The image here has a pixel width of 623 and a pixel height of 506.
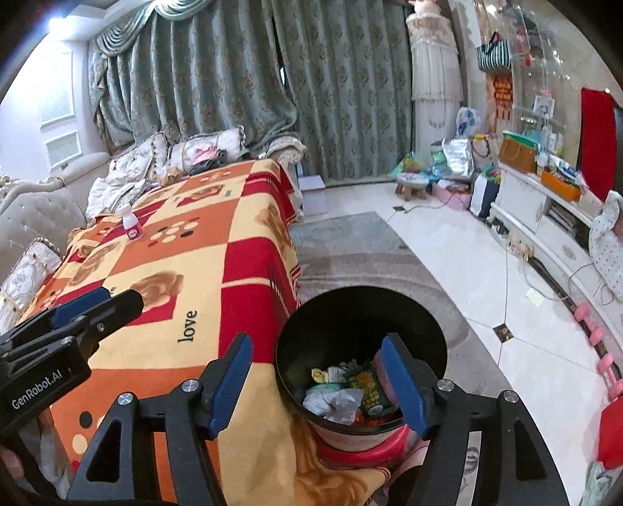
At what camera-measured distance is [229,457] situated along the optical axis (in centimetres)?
15.9

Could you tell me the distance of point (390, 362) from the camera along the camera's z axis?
10.3cm

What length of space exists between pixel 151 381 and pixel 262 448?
0.528 ft

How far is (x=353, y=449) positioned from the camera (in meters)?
0.324

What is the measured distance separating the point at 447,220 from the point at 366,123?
115.8cm

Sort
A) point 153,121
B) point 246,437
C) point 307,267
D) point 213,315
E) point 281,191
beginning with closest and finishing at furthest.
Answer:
point 246,437 < point 213,315 < point 281,191 < point 307,267 < point 153,121

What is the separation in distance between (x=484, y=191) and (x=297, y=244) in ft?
4.389

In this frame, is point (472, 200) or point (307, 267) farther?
point (472, 200)

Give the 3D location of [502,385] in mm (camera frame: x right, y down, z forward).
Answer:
(632, 361, 557)

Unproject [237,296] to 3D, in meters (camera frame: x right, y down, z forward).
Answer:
(-0.105, 0.026, 0.322)

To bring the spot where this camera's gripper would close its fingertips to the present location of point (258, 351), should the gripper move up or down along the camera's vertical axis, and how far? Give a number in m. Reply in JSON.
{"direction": "down", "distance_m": 0.045}

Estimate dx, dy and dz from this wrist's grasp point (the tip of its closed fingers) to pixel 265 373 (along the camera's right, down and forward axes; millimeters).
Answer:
(-50, 63, 101)

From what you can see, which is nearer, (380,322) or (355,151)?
(380,322)

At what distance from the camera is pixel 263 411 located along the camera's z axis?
198mm

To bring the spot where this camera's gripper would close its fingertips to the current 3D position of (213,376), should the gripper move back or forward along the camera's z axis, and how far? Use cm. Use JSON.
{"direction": "back", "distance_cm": 4.6}

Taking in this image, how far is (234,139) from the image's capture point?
4.687 feet

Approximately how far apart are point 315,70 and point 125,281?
2.066 m

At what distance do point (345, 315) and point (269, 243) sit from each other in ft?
0.640

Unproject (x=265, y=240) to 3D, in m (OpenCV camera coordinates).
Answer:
(-0.087, -0.068, 0.435)

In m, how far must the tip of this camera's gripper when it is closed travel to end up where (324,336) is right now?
0.242

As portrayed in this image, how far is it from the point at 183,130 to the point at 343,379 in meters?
2.067

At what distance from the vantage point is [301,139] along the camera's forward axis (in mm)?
1765

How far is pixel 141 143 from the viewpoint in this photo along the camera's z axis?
57.35 inches

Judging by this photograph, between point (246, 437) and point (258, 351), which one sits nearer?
point (246, 437)

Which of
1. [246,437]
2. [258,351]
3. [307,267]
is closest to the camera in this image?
[246,437]

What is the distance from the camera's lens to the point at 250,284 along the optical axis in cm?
33.7

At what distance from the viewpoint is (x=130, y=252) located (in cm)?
48.6
